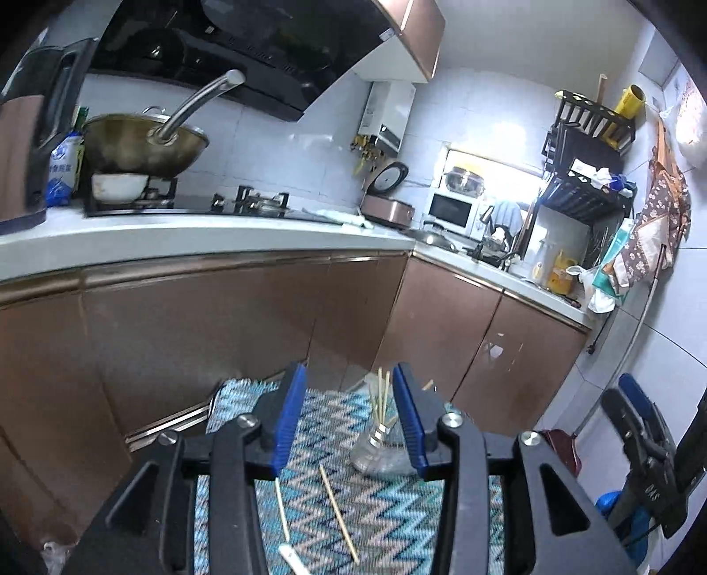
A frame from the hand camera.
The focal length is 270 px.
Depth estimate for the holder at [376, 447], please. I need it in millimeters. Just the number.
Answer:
385
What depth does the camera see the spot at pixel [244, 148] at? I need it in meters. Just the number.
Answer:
0.892
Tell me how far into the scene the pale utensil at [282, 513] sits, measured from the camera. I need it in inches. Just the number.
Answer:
11.8
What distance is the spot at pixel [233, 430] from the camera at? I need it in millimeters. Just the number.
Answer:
73
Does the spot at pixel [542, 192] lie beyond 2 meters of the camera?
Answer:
no
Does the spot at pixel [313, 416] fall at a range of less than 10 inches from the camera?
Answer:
no
